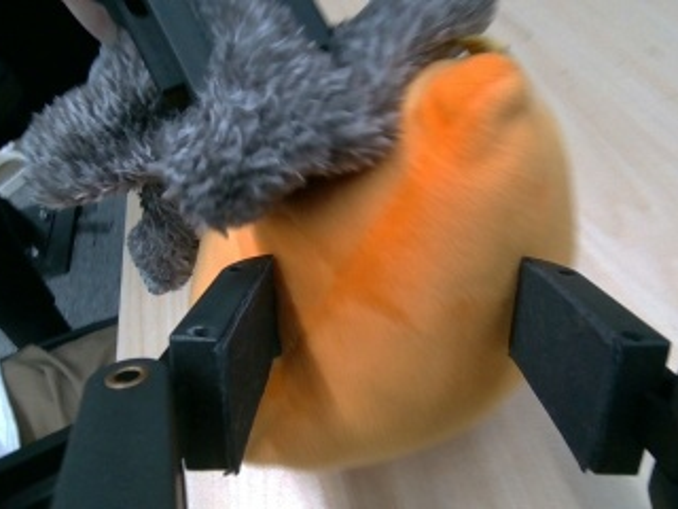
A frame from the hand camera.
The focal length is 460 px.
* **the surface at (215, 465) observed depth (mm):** 70
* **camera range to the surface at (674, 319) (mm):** 179
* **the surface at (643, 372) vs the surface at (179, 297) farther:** surface at (179, 297)
